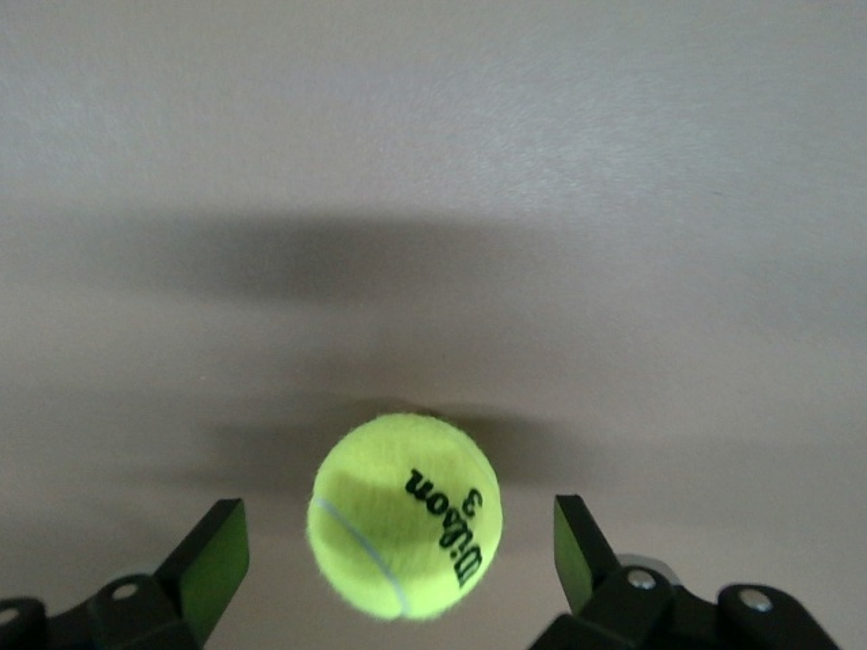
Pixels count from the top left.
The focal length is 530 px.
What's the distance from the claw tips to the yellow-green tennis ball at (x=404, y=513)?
5 millimeters
